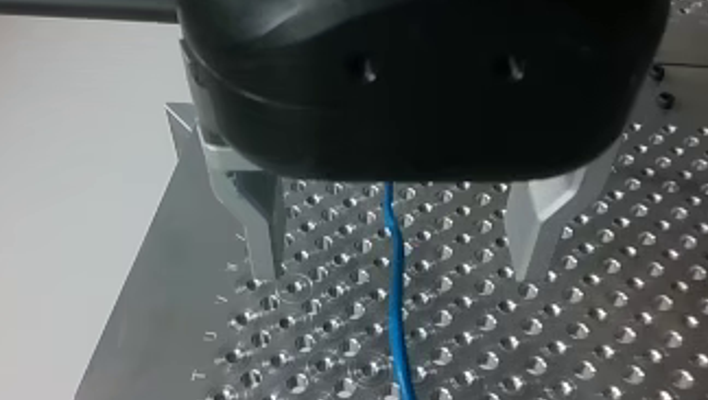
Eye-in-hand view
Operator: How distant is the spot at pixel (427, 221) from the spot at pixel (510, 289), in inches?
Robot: 2.2 in
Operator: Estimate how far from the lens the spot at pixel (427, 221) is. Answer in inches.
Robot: 13.6 in
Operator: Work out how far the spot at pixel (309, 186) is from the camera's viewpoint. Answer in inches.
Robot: 14.3 in
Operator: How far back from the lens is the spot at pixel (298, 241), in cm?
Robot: 33.3 cm
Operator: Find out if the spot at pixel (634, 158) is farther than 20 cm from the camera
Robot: Yes
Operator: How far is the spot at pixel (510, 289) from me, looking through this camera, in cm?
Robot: 31.3 cm
